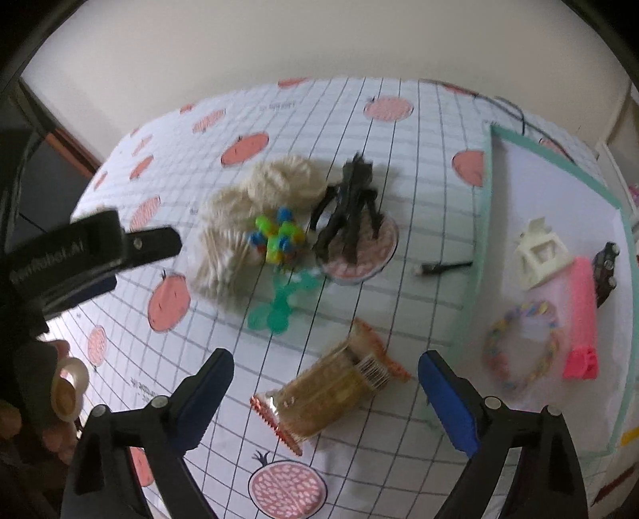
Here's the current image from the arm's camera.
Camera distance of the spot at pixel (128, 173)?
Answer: 37.6 cm
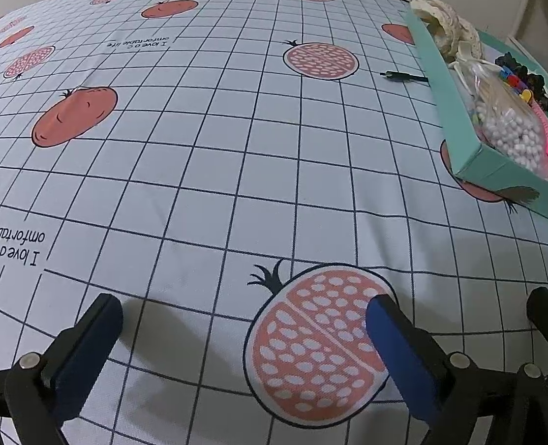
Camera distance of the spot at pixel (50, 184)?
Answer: 13.9 cm
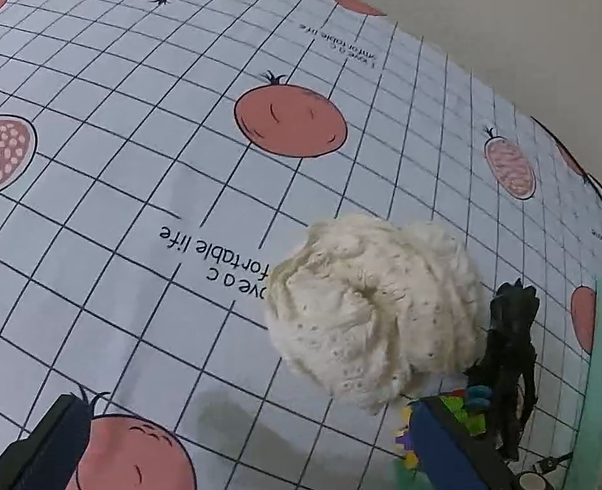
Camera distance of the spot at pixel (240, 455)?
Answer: 14.4 cm
